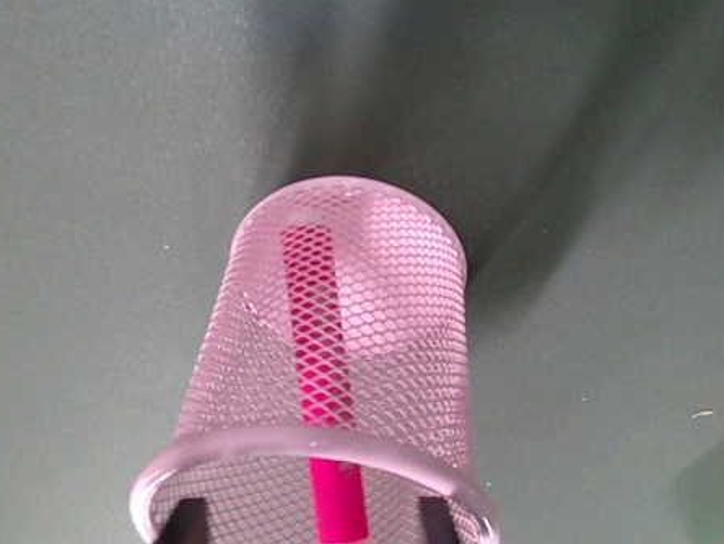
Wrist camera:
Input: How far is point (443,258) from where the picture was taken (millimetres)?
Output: It's about 183 millimetres away.
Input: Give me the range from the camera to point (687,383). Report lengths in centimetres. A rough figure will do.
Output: Roughly 24 centimetres.
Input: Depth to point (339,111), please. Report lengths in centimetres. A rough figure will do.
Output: Point (339,111) sits about 18 centimetres away.
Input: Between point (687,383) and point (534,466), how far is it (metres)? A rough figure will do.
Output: Just about 0.08 metres.
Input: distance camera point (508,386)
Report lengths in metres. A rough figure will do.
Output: Point (508,386) sits about 0.25 metres away.
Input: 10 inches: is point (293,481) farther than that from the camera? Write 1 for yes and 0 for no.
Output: 0
